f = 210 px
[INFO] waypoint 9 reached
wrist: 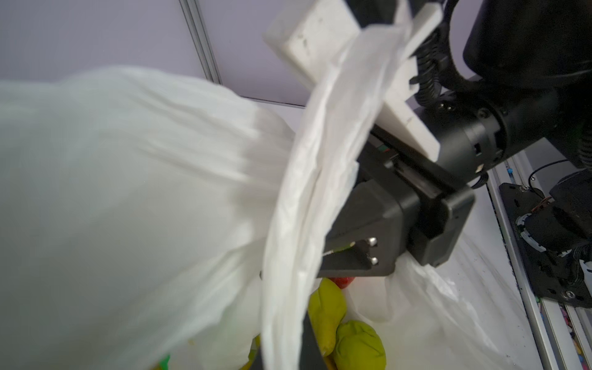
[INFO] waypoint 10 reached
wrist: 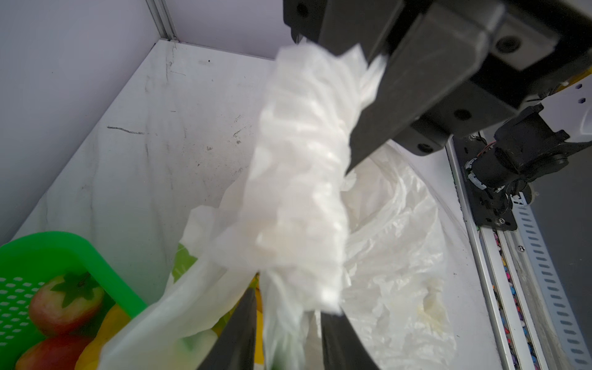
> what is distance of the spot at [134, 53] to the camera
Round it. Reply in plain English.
I'd estimate 49 cm.
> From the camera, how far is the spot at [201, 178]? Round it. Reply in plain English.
Close to 37 cm.
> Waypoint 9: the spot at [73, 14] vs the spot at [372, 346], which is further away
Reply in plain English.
I think the spot at [73, 14].
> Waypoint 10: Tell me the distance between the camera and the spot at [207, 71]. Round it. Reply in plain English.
Depth: 49 cm.
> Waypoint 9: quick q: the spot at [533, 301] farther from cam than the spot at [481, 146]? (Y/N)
Y
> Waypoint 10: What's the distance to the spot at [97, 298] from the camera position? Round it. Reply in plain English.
About 24 cm.
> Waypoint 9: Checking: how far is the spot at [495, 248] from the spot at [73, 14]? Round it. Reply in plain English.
It comes to 76 cm.
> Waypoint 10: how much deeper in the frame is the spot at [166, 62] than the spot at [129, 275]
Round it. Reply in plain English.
My estimate is 20 cm.
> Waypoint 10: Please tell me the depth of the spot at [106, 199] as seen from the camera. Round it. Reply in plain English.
Close to 34 cm.
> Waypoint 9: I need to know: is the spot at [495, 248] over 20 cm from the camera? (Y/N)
Y
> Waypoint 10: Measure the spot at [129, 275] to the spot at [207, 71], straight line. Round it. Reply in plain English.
Looks like 42 cm.
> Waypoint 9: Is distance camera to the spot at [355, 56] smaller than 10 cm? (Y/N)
Y
